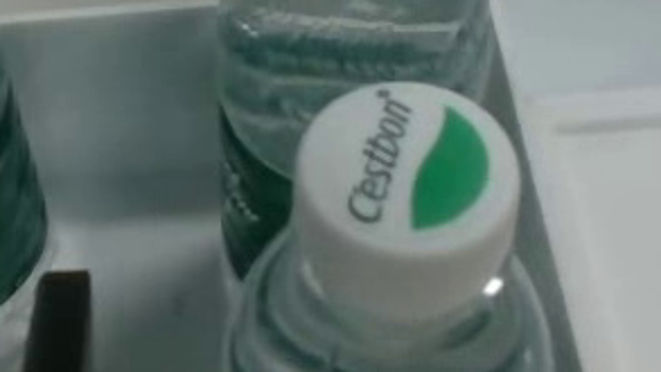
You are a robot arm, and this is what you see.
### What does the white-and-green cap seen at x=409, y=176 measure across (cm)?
Looks like 3.3 cm.

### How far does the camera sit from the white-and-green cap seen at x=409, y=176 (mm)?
Looks like 205 mm.

